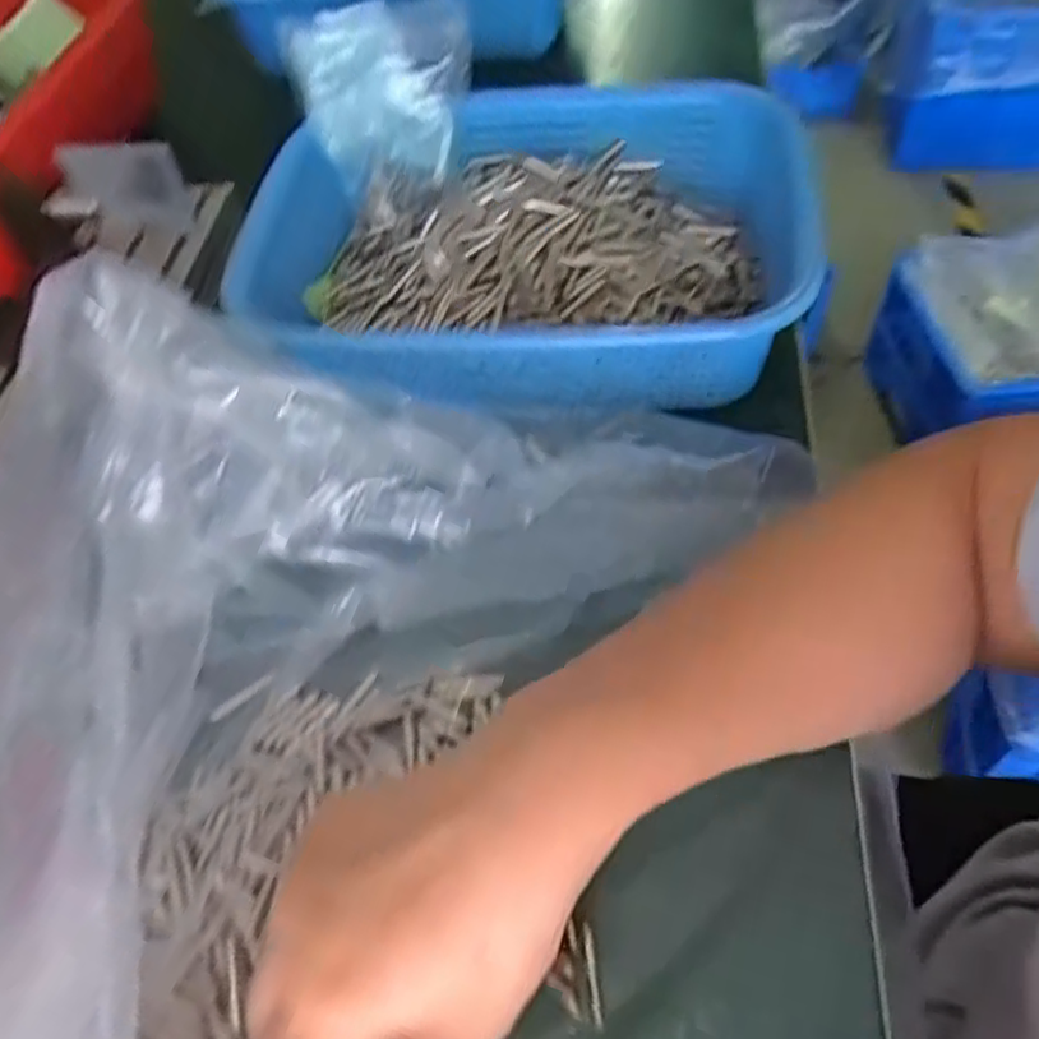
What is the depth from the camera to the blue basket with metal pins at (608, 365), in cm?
46.1
